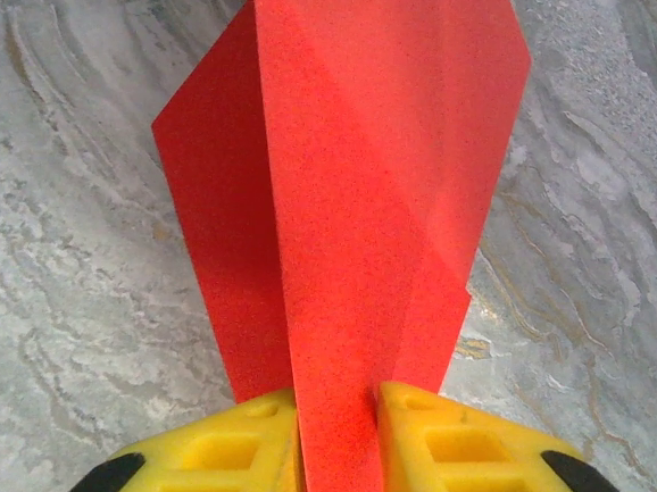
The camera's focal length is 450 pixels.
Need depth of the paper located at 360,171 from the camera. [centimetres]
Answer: Roughly 11.2cm
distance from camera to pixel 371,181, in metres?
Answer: Roughly 0.113m
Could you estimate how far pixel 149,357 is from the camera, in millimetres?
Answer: Roughly 103mm
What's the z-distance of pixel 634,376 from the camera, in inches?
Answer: Roughly 5.6in
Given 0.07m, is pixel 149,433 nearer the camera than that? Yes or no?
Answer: No
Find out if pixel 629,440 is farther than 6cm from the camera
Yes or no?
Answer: Yes
